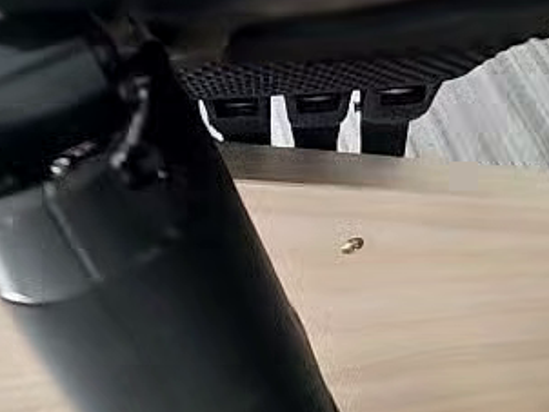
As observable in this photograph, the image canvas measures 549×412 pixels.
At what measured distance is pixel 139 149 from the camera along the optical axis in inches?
2.05

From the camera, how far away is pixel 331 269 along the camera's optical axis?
0.17m

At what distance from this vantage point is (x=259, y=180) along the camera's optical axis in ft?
0.41

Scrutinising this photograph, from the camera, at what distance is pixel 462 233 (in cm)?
17.0

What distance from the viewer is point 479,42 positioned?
0.07m

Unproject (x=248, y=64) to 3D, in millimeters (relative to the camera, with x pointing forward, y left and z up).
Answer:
(68, 3, 17)

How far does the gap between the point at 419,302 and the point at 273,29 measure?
168 millimetres

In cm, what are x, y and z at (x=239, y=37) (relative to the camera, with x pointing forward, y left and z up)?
(5.9, 0.4, 1.8)

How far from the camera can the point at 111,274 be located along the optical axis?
51 mm

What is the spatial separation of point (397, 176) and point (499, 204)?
0.115 feet

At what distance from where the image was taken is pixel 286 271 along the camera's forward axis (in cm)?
16.0

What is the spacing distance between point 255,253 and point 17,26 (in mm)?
33

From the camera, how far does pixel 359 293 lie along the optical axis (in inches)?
7.38

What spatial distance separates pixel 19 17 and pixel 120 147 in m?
0.02

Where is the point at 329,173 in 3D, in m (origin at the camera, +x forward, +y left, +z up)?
(0.135, -0.013, 0.008)

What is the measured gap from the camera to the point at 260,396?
2.27 inches

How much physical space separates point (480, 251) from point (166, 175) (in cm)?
15.3

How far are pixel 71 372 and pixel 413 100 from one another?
90 mm
